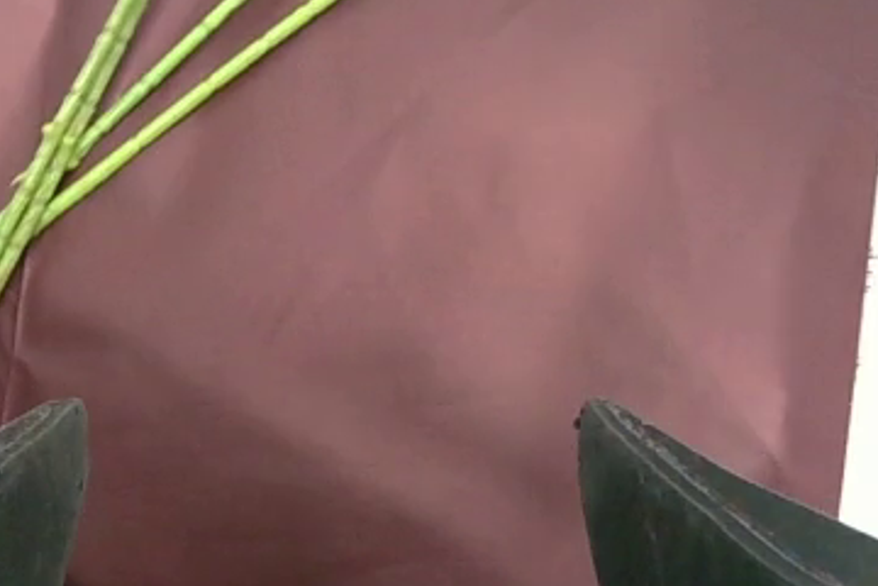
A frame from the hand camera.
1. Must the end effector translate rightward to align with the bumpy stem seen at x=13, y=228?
Nope.
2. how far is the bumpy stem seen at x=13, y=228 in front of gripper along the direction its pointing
Around 5.5 inches.
